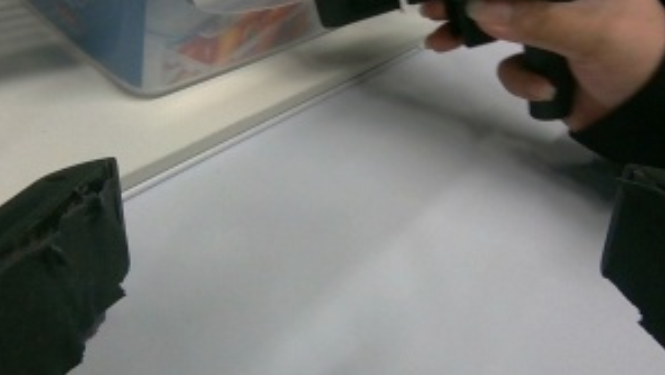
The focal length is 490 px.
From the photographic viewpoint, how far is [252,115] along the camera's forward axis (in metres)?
0.241

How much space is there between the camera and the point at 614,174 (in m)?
0.325

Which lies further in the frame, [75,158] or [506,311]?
[506,311]

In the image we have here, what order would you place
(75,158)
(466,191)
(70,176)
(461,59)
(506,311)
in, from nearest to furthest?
(70,176) → (75,158) → (506,311) → (466,191) → (461,59)

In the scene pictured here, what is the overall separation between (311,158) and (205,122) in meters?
0.056

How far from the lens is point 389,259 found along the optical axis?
220 millimetres

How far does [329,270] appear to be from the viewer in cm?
20.5

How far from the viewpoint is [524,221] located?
0.265m

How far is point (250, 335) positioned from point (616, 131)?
21.6 centimetres

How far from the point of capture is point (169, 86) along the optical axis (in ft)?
0.742

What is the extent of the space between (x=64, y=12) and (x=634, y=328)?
303 millimetres

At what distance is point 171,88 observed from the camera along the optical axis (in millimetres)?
228

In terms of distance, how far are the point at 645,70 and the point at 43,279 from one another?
27.0cm

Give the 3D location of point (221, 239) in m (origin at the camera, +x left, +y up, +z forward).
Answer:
(0.046, -0.021, 0.200)

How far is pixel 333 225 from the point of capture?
223 millimetres

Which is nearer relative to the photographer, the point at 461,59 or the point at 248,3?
the point at 248,3

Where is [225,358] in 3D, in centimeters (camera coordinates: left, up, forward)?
(3.6, -5.8, 16.8)

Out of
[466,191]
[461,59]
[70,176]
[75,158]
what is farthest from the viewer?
[461,59]

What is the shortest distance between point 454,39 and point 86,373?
226 mm

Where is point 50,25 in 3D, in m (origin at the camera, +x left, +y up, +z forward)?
(0.141, 0.081, 0.234)

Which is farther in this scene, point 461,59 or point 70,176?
point 461,59

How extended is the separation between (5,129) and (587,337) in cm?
26.1

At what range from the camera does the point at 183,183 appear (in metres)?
0.214
